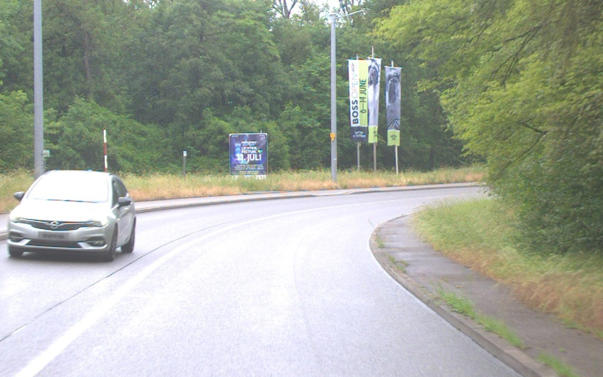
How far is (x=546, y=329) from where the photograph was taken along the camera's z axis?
51.0 feet

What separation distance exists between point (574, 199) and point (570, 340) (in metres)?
13.3

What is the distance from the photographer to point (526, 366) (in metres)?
12.9

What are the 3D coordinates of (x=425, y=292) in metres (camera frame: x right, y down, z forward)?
(1.76, 1.48, 21.96)

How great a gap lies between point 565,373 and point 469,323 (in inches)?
187

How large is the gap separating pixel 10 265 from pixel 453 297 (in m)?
7.34

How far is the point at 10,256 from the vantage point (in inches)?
996

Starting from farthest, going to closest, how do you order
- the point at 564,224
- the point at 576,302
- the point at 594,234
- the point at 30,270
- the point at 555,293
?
the point at 564,224, the point at 594,234, the point at 30,270, the point at 555,293, the point at 576,302

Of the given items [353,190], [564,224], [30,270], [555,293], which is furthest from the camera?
[353,190]

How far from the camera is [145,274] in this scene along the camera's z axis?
74.4 ft

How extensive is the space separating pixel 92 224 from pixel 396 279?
515cm

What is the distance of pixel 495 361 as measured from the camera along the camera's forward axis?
13794 millimetres

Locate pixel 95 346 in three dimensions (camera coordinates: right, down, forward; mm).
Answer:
(-1850, 1403, 13809)

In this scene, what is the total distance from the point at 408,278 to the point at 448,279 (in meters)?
1.54

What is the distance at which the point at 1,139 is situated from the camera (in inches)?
2076

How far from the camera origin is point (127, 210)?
25935 mm

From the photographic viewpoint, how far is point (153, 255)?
89.2 feet

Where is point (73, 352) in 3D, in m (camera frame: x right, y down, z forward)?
(-1.97, 1.40, 13.33)

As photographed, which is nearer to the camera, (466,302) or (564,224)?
(466,302)

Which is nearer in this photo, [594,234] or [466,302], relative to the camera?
[466,302]

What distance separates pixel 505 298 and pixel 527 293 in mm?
357

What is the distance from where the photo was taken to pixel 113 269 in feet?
76.7
